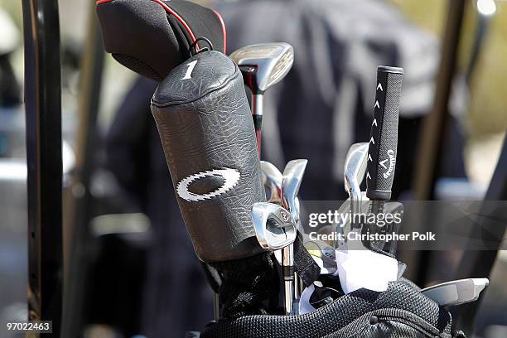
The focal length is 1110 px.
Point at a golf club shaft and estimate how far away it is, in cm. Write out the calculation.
Pixel: (288, 277)
Opposite edges: (287, 245), (289, 314)
Size in the image = sqrt((289 - 287)**2 + (314 - 245)**2) = 69 px
True size ~ 9.3 cm
Distance from the camera = focal length * true size / size in the image = 1110 * 9.3 / 69 = 149.6 cm
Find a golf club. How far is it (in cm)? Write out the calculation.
Pixel: (383, 142)
Opposite edges: (374, 248), (390, 68)
Size in the image = sqrt((390 - 374)**2 + (248 - 68)**2) = 181 px
True size ~ 24.3 cm
Distance from the camera = focal length * true size / size in the image = 1110 * 24.3 / 181 = 149.0 cm
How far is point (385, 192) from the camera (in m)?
1.505
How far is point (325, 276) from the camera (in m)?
1.546
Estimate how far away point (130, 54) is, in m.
1.526
